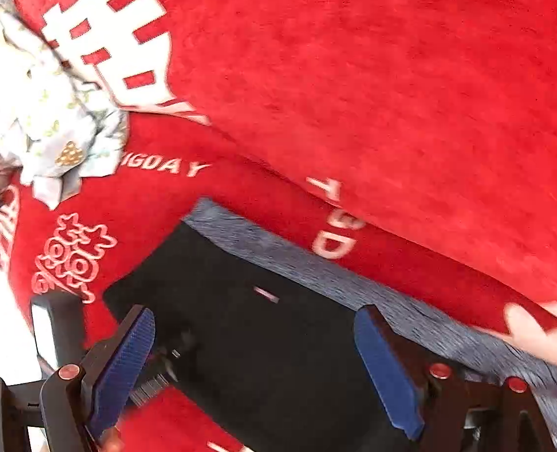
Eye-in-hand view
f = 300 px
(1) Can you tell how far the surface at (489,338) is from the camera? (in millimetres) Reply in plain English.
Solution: About 203 millimeters.
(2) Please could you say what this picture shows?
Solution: It shows a gripper with blue pads over a dark garment lying on a red printed fabric, with a pale crumpled cloth in the corner.
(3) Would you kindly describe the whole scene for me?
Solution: A dark garment with a grey-blue waistband lies on a bright red fabric printed with white letters and designs. A crumpled, pale patterned cloth sits at the upper left. Dark gripper fingers with blue pads reach in from the bottom edge.
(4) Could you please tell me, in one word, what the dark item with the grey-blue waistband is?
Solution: Pants
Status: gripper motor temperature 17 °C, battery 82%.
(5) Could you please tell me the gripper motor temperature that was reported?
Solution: 17 °C
